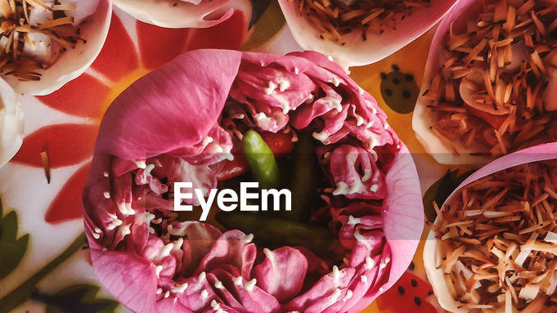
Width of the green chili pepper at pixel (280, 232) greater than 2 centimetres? no
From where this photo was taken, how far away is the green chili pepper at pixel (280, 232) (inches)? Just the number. 9.8
